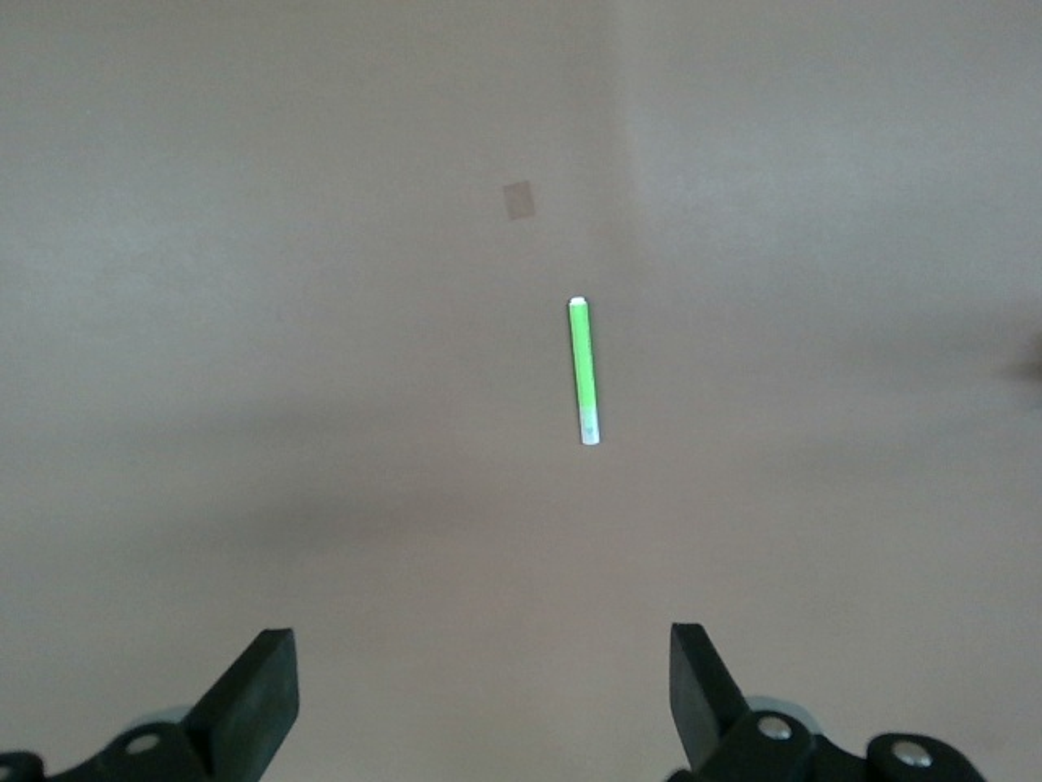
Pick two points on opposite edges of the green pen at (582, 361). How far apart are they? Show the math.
Physical size ≈ 13.5 cm
Edges: (577, 296), (590, 444)
Size in the image = √((590 − 577)² + (444 − 296)²) = 149 px
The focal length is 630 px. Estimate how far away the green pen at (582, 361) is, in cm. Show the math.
Distance from the camera = focal length × physical size / size in the image = 630 × 13.5 / 149 = 57.1 cm
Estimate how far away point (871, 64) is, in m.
0.531
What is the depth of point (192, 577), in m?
0.602
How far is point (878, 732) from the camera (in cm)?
63.8
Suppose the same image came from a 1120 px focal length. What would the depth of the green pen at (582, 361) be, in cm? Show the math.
Distance from the camera = focal length × physical size / size in the image = 1120 × 13.5 / 149 = 101.5 cm
